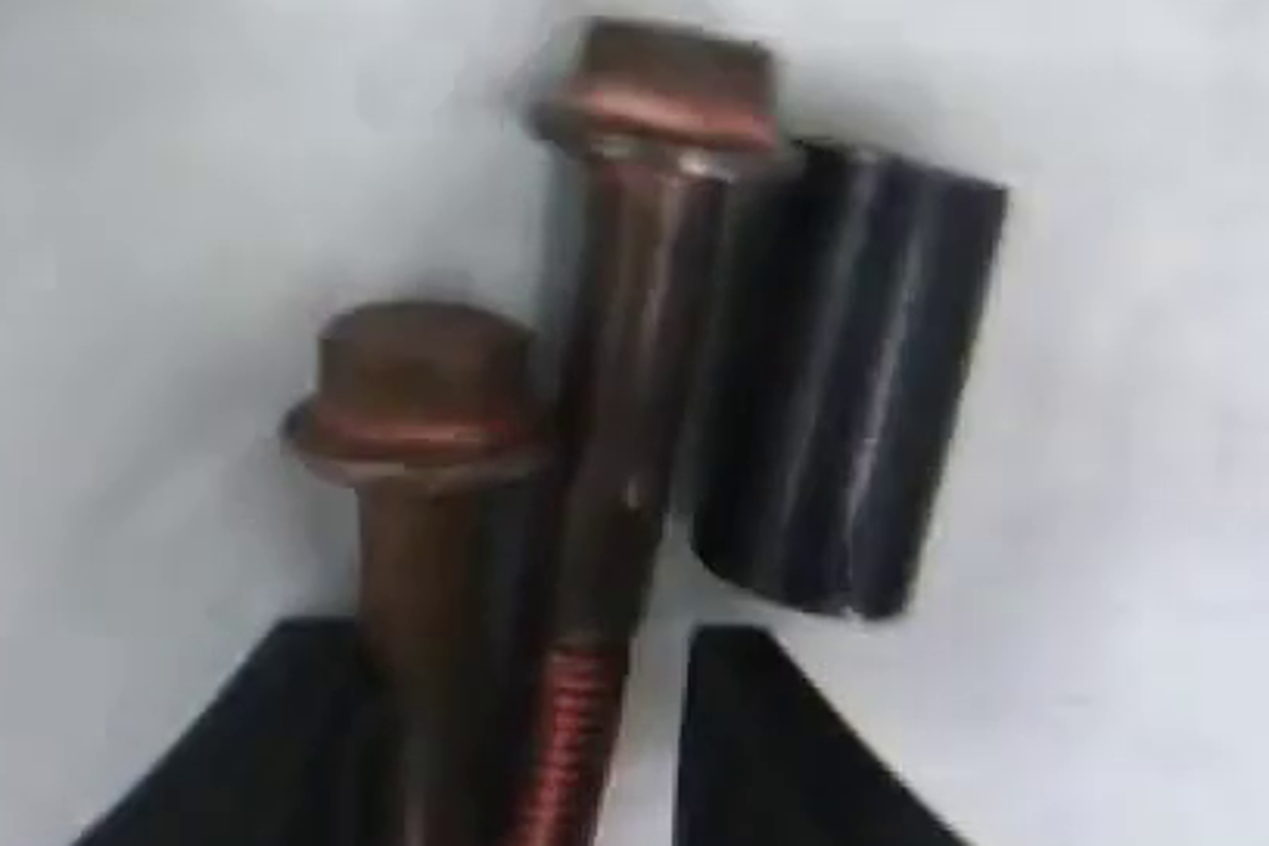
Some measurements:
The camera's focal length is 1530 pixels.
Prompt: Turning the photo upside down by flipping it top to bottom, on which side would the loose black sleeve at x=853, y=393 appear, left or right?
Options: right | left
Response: right

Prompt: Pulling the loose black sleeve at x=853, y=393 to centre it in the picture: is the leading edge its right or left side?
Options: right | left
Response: left

